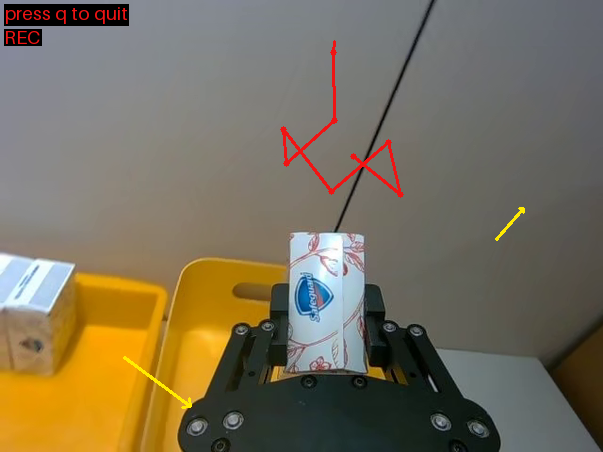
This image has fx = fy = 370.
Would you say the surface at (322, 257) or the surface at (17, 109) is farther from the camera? My answer is the surface at (17, 109).
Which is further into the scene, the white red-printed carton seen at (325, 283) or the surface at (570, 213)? The surface at (570, 213), it's more distant.
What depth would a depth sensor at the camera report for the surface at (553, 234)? It's 44.1 cm away.
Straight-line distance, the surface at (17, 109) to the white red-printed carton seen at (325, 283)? 30.7 cm
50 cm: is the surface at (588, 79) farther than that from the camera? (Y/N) N
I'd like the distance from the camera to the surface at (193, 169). Close to 35.0 cm.
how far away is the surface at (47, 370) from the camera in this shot It's about 36.4 cm away.
